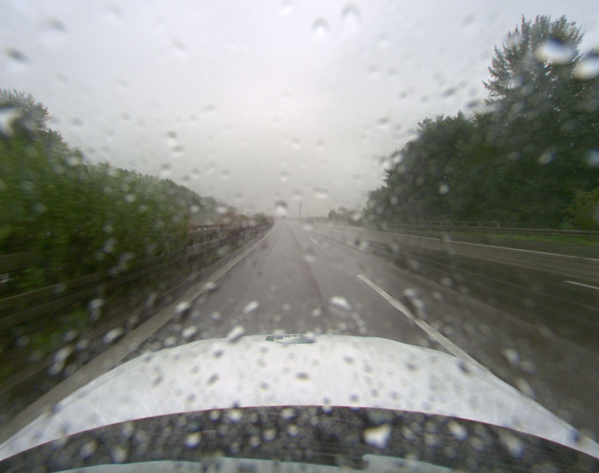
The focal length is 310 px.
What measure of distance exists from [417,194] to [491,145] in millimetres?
17263

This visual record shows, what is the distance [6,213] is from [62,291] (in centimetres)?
111

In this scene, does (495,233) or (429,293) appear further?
(495,233)

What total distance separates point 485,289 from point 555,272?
3642mm

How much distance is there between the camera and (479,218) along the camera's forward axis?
1114 inches

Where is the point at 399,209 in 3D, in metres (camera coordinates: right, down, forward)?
(15.40, -4.26, 49.08)

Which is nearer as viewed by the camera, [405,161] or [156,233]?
[156,233]

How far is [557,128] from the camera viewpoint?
83.1 ft

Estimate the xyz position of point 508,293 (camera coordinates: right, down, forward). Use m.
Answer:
(4.00, 1.06, 6.28)

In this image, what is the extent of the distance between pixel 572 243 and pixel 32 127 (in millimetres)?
20895

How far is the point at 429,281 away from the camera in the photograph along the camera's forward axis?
7.48m

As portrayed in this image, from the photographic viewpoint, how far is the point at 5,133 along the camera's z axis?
351 centimetres

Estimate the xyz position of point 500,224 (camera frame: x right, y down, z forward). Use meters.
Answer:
(16.55, -1.09, 26.58)

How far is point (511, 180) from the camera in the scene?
1045 inches

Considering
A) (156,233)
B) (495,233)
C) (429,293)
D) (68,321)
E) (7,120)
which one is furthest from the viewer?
(495,233)

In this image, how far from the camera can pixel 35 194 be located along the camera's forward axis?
3528 mm

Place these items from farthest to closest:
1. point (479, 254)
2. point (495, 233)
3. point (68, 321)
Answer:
1. point (495, 233)
2. point (479, 254)
3. point (68, 321)

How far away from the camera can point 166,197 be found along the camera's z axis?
6.97 m

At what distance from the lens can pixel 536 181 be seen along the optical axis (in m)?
24.7

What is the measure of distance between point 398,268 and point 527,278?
3.11 meters

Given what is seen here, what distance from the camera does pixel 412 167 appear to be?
4197 cm

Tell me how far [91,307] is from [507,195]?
30948 mm

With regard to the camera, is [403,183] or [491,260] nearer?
[491,260]
